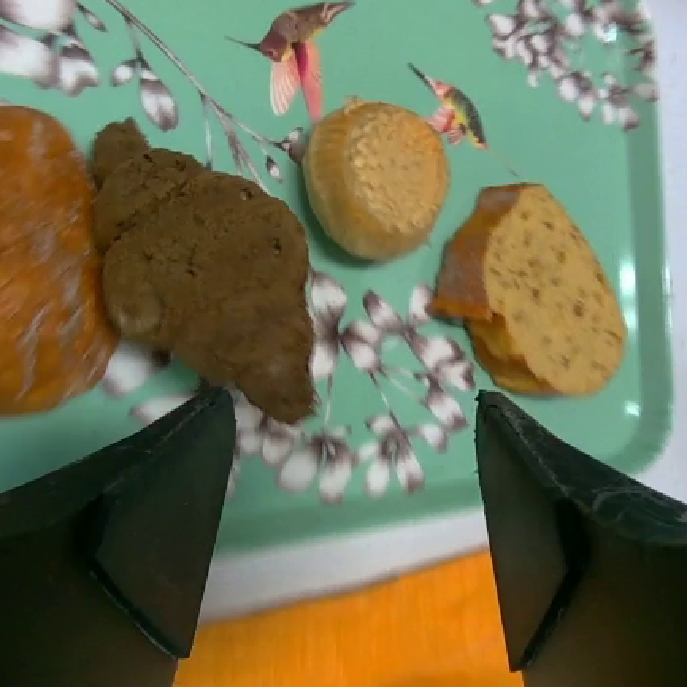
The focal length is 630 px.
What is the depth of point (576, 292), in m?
0.327
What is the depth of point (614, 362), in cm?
34.1
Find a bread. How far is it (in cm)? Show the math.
Pixel: (375, 165)
Opposite edges: (355, 256), (393, 105)
Apparent size = sqrt((393 - 355)^2 + (256 - 105)^2) = 156 px
Physical size: about 6.4 cm
Depth = focal length * physical size / apparent size = 630 * 6.4 / 156 = 25.8 cm
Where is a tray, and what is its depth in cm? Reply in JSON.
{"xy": [525, 42], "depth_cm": 35.4}
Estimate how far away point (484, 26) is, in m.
0.339
